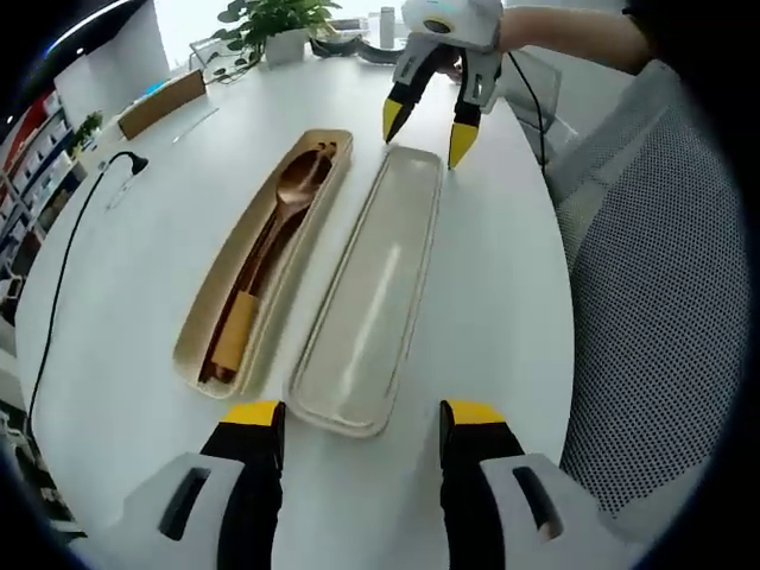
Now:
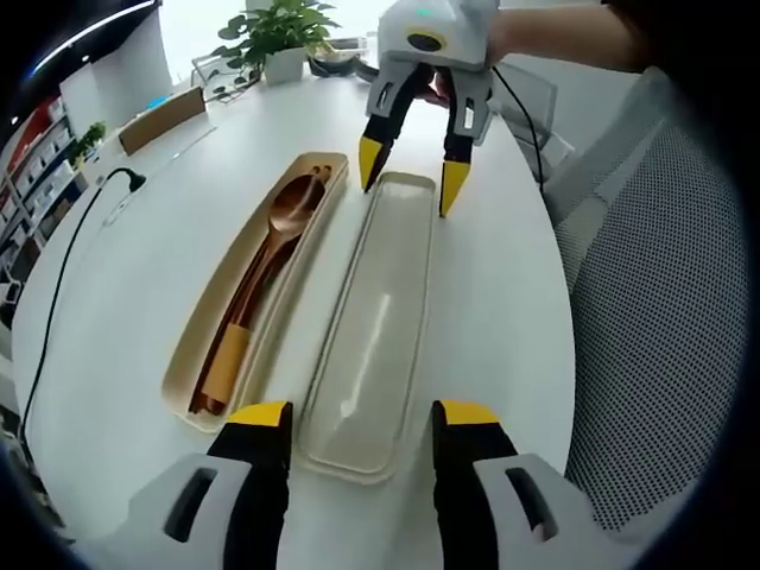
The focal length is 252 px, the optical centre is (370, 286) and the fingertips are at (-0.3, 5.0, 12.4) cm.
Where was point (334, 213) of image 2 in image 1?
[340, 186]
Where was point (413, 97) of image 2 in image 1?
[434, 71]
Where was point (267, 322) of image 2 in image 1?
[277, 290]
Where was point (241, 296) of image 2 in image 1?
[251, 264]
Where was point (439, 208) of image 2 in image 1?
[448, 165]
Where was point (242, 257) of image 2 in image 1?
[251, 229]
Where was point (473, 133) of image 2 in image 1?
[481, 102]
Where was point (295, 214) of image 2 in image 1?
[302, 187]
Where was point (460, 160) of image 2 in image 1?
[468, 124]
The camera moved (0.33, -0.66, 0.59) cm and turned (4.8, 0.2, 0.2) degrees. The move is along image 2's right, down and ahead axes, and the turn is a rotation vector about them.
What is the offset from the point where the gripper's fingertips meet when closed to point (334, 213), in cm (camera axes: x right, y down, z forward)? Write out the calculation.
In image 1: (340, 186)
Lens distortion: small
With the camera's turn undone = (340, 186) rotated by (-4.8, -0.2, -0.2) degrees = (340, 210)
Disparity in x = 340 − 334 = 6 px, too small to triangulate
Depth by eye ≈ 20.0 cm
Right of the camera ≈ -3.0 cm
Down from the camera ≈ -6.1 cm
Offset = (right, down, depth) − fingertips = (-3.0, -6.1, 20.0) − (-0.3, 5.0, 12.4) = (-2.7, -11.1, 7.6) cm
Is that point where the fingertips would close? no
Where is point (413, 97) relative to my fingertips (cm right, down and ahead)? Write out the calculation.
In image 1: (434, 71)
Lens distortion: too large to triangulate
Depth by eye ≈ 17.6 cm
Right of the camera ≈ 3.9 cm
Down from the camera ≈ -16.9 cm
Offset = (right, down, depth) − fingertips = (3.9, -16.9, 17.6) − (-0.3, 5.0, 12.4) = (4.2, -21.9, 5.2) cm
Is that point where the fingertips would close? no
